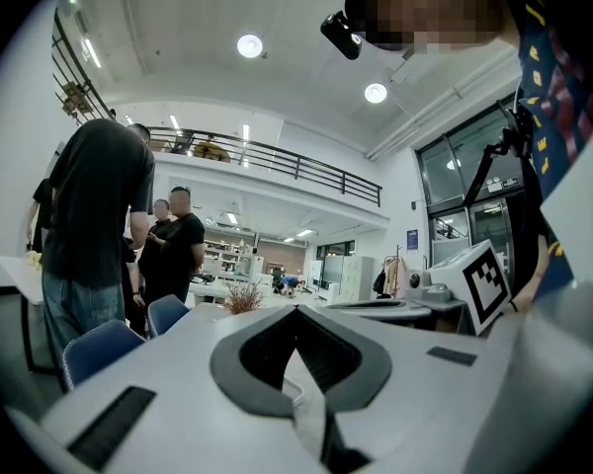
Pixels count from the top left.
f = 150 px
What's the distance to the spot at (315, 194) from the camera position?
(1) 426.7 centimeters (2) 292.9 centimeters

(2) 292.9 centimeters

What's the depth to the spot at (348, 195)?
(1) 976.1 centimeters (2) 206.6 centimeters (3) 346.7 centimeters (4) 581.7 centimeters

(3) 346.7 centimeters

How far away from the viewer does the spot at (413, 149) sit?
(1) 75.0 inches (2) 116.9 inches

(2) 116.9 inches

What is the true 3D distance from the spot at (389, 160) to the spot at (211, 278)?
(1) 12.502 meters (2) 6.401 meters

(2) 6.401 meters

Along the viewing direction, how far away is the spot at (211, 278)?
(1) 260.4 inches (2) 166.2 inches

(2) 166.2 inches

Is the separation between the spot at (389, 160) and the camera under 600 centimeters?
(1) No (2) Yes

(2) Yes

